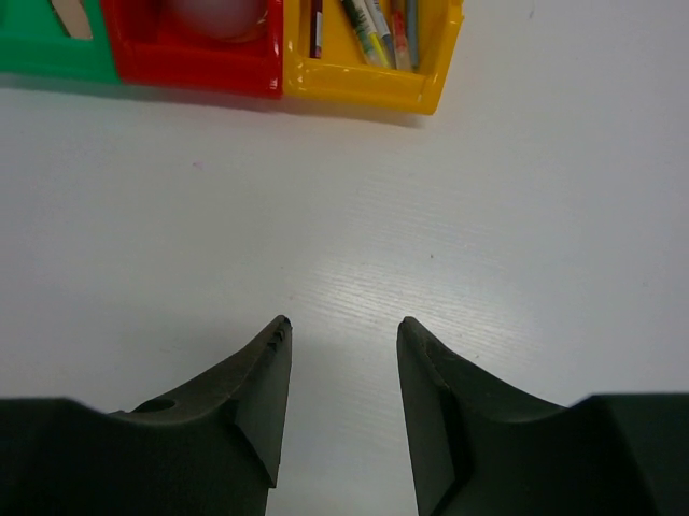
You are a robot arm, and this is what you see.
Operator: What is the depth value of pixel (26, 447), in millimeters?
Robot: Somewhere near 32 mm.
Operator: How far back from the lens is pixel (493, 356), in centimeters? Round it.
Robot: 32 cm from the camera.
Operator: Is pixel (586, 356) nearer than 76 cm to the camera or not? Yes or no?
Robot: Yes
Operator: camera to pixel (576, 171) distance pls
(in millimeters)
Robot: Roughly 351 mm from the viewpoint.
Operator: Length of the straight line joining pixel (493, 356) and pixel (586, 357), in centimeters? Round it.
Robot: About 7 cm, straight-line.
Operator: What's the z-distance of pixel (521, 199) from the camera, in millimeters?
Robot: Pixel (521, 199) sits about 343 mm away.
